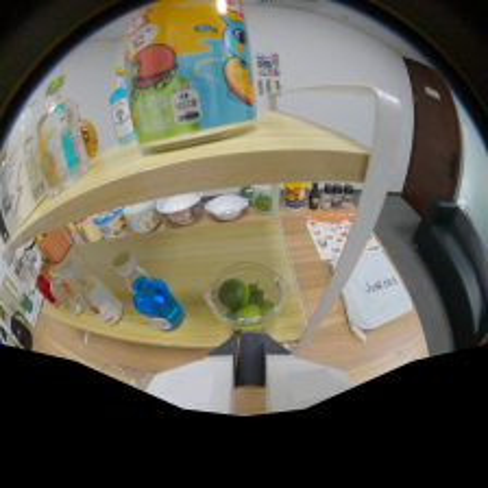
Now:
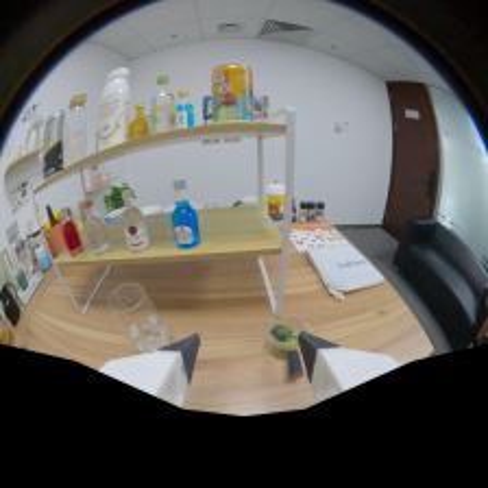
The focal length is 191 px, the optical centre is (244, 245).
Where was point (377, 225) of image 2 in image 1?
[397, 193]
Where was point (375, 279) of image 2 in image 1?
[403, 310]
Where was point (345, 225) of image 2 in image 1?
hidden
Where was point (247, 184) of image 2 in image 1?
hidden
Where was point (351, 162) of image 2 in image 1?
[372, 126]
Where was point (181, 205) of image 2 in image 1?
[140, 291]
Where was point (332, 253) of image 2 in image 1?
[361, 267]
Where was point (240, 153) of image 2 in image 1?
hidden
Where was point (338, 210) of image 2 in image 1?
hidden
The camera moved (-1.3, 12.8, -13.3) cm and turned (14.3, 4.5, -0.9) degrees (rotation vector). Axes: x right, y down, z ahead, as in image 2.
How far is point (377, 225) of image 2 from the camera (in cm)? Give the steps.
Match in image 1: (397, 193)
Lens distortion: too large to triangulate
Estimated depth ≈ 243.2 cm
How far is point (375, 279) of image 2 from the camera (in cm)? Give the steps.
Match in image 1: (403, 310)
Lens distortion: too large to triangulate
Estimated depth ≈ 40.1 cm
